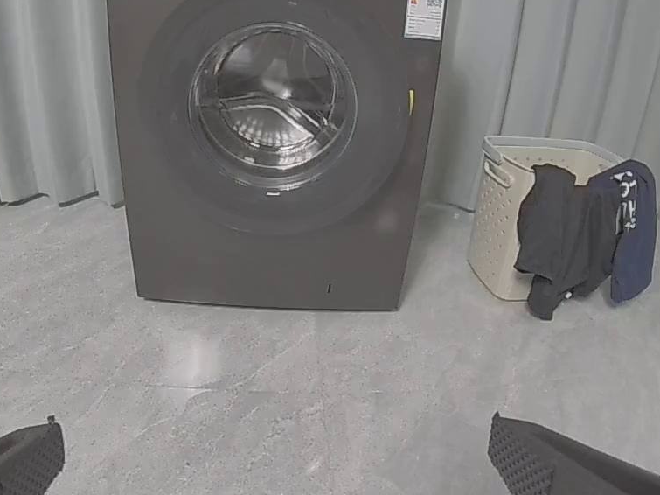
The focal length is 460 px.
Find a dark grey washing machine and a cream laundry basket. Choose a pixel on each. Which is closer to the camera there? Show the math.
Dark grey washing machine: at (276, 21), depth ≈ 74.0 cm
Cream laundry basket: at (503, 194), depth ≈ 98.3 cm
Comparison: 74.0 < 98.3
Closer: dark grey washing machine
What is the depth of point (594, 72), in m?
1.245
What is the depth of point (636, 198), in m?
0.872
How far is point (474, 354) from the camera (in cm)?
87.8
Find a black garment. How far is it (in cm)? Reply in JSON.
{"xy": [567, 226], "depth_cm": 87.5}
